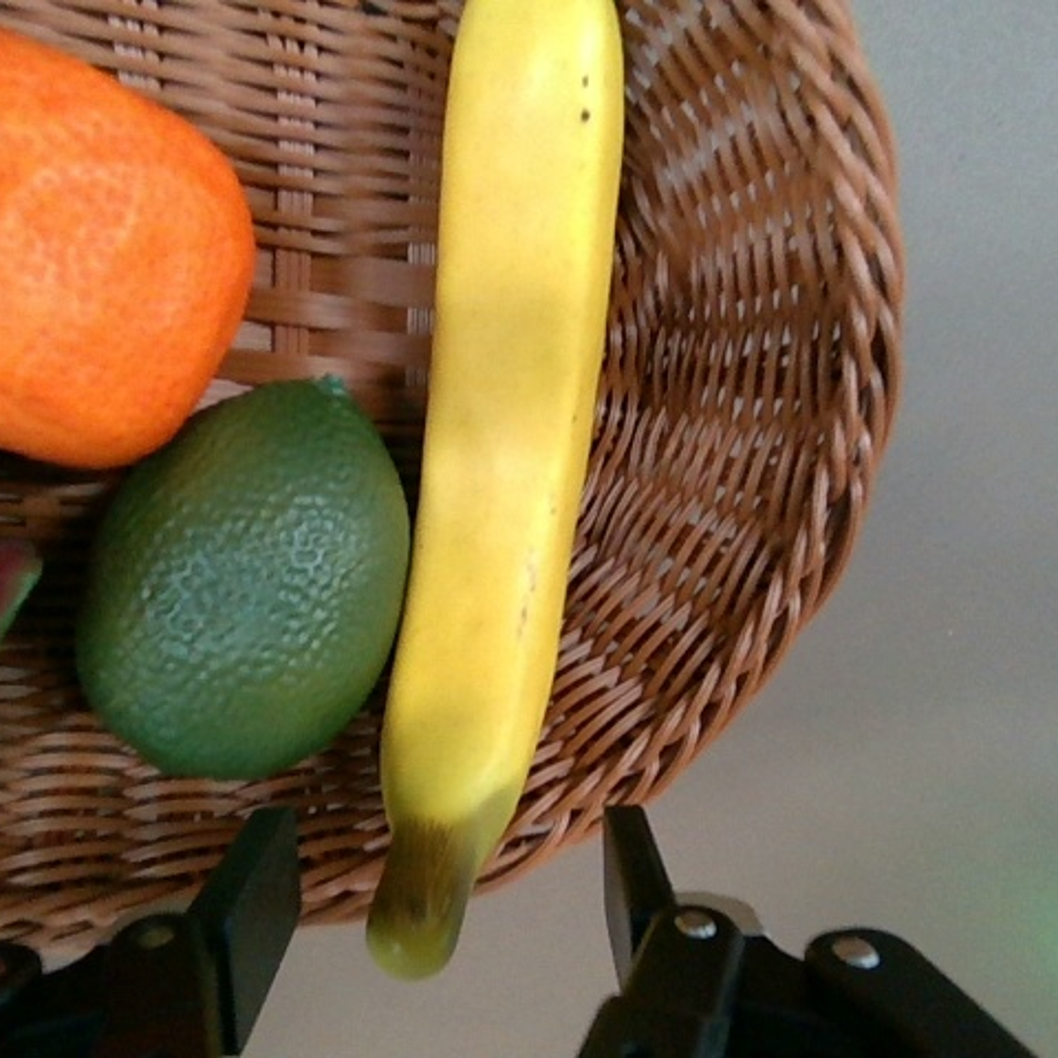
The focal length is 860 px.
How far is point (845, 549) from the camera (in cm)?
19.1
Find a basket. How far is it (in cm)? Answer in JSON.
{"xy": [748, 397], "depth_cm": 20.2}
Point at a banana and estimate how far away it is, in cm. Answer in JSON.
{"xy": [532, 133], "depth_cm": 16.0}
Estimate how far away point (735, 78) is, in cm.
17.3
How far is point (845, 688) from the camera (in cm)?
29.3
